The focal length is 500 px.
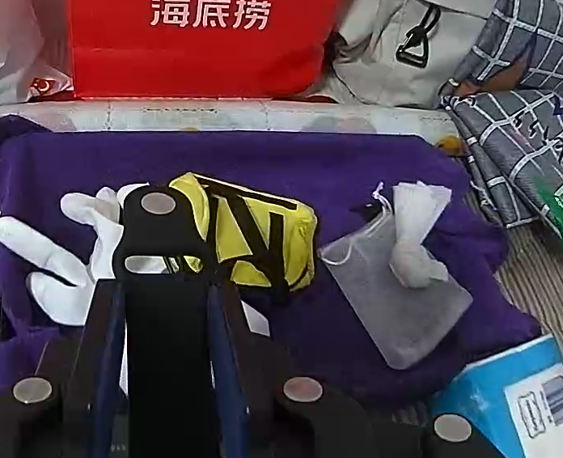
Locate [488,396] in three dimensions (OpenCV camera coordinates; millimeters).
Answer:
(126, 100, 266)

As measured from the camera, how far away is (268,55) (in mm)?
412

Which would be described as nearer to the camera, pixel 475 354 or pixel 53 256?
pixel 53 256

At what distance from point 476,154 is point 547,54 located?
149 mm

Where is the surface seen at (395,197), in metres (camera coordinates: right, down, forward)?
(0.091, -0.023, 0.387)

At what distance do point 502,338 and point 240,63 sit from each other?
30.6cm

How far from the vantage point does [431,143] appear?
441 mm

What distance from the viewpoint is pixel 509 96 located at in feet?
1.52

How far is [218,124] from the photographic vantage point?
0.37 meters

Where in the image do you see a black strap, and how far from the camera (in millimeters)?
(257,245), 318 millimeters

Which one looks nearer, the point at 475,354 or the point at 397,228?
the point at 475,354

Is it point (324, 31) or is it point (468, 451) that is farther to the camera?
point (324, 31)

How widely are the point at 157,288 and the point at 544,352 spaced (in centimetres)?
28.2

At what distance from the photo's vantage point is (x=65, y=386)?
79 mm

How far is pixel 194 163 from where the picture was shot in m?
0.36

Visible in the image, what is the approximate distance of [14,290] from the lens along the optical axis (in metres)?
0.25

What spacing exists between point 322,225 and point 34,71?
10.77 inches

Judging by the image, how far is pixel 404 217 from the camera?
373mm
